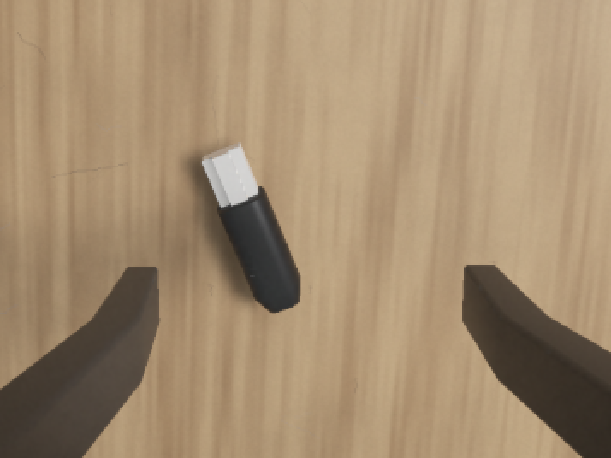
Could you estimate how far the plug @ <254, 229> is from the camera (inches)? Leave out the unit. 9.5
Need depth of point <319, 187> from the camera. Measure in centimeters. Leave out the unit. 25.3
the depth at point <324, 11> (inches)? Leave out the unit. 9.3
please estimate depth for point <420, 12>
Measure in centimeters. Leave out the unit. 23.9
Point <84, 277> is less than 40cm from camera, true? Yes.
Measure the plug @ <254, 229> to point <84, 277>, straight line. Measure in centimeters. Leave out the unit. 5.7
